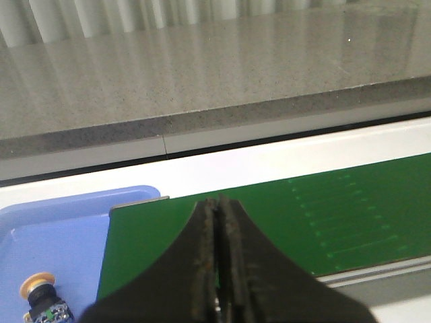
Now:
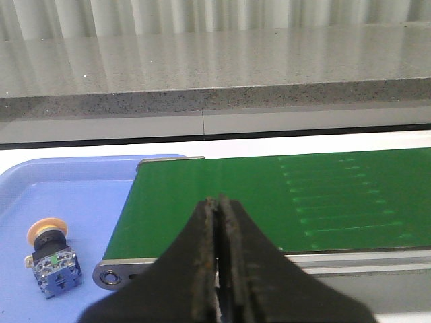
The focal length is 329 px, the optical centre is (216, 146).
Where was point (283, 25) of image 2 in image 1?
[231, 15]
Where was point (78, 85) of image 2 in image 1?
[38, 121]
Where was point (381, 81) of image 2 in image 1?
[318, 93]
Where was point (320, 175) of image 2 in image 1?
[267, 208]
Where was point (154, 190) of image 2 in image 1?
[127, 240]
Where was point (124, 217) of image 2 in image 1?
[105, 273]
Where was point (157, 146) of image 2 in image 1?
[124, 171]
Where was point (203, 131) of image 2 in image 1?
[165, 151]
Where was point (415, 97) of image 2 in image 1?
[349, 103]
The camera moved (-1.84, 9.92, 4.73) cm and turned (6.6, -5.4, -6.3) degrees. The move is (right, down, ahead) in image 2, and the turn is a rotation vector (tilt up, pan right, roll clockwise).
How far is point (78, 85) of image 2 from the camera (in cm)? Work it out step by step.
Same point in image 1: (38, 121)
Lens distortion: small
Without the rotation = (38, 121) rotated by (-6.6, 5.4, 6.3) degrees = (79, 142)
Parallax in y = 142 − 85 = 57 px
Pixels from centre = 142 − 146 = -4 px
Depth = (focal length × move down − pixels from centre × move ahead) / parallax = (329 × 9.92 − (-4) × 4.73) / 57 = (3263.68 − (-18.92)) / 57 = 3282.6 / 57 = 57.6 cm
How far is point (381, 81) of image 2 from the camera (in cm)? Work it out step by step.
Same point in image 1: (318, 93)
Lens distortion: small
Without the rotation = (318, 93) rotated by (-6.6, 5.4, 6.3) degrees = (355, 144)
Parallax in y = 144 − 81 = 63 px
Pixels from centre = 144 − 146 = -2 px
Depth = (focal length × move down − pixels from centre × move ahead) / parallax = (329 × 9.92 − (-2) × 4.73) / 63 = (3263.68 − (-9.46)) / 63 = 3273.14 / 63 = 52.0 cm
